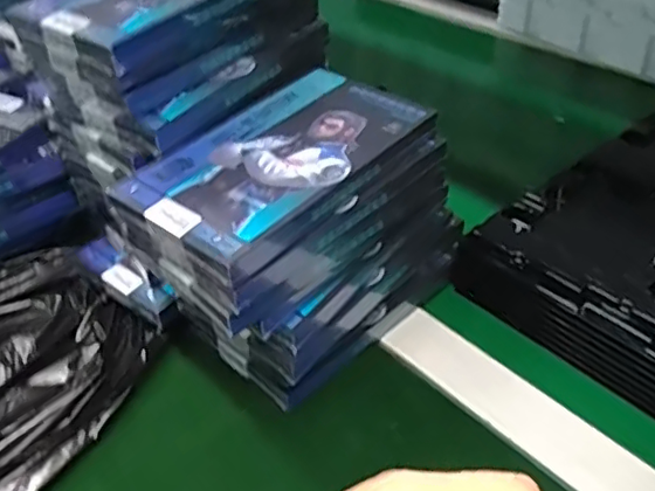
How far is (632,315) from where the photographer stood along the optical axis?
391 mm

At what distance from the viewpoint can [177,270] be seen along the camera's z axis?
0.348 m

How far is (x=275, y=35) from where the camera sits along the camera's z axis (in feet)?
1.442

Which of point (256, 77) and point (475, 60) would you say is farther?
point (475, 60)

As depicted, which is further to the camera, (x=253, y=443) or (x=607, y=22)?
(x=607, y=22)

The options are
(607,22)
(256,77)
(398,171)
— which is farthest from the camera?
(607,22)

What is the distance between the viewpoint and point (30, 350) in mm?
438

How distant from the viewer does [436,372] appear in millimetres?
426

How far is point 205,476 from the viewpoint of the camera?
0.377 meters

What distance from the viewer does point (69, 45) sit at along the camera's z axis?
1.156ft

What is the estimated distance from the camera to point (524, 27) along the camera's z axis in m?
0.804

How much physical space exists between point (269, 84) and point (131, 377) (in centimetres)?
20.1

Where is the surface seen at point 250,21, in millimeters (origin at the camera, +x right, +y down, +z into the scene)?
(-47, -138, 416)

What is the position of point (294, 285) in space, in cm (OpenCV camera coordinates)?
(-1.7, 2.1, 35.2)

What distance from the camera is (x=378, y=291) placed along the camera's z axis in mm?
417

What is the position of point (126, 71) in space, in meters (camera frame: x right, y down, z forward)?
(-0.105, -0.091, 0.352)

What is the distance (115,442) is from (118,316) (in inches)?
3.82

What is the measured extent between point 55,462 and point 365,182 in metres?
0.231

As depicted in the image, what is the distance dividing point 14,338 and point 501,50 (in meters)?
0.654

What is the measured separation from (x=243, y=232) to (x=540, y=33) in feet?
1.968

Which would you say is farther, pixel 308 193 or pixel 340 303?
pixel 340 303

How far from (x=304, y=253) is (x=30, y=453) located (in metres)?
0.191

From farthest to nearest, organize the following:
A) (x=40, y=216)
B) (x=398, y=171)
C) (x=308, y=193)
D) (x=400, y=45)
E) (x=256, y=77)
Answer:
(x=400, y=45), (x=40, y=216), (x=256, y=77), (x=398, y=171), (x=308, y=193)
